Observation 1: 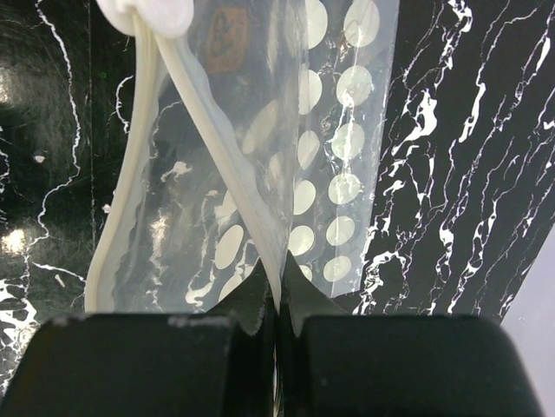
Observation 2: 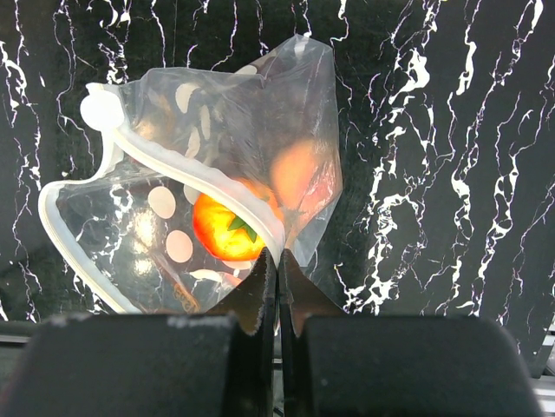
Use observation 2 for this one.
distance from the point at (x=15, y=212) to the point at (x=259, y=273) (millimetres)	396
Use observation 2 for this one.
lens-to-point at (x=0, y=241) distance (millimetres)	388
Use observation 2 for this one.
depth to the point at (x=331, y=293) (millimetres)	427
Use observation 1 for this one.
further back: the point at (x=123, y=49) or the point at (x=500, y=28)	point at (x=500, y=28)
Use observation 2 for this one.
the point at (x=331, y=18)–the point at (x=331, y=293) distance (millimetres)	309
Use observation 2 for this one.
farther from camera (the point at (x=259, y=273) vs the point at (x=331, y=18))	point at (x=331, y=18)
